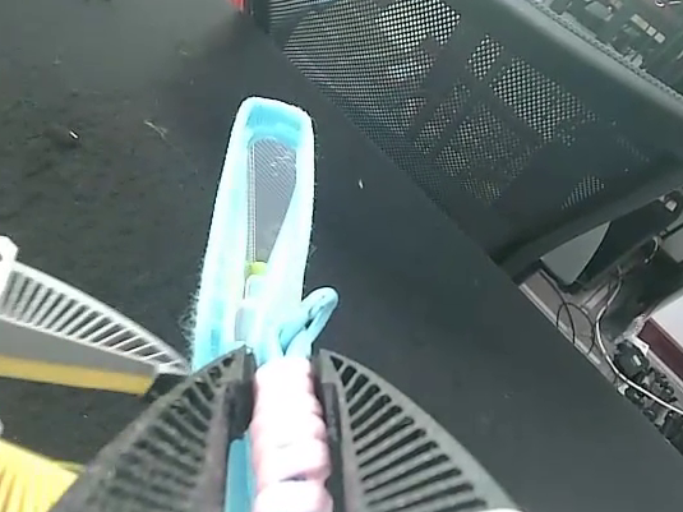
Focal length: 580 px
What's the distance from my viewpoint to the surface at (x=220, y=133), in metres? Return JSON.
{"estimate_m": 0.484}
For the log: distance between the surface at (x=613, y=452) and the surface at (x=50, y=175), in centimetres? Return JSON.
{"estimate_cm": 45.9}
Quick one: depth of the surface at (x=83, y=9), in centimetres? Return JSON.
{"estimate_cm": 51.1}
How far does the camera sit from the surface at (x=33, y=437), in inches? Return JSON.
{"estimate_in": 11.8}
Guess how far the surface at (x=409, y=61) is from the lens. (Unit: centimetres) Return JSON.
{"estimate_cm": 53.1}
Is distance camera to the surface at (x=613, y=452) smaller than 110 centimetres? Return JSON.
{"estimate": true}
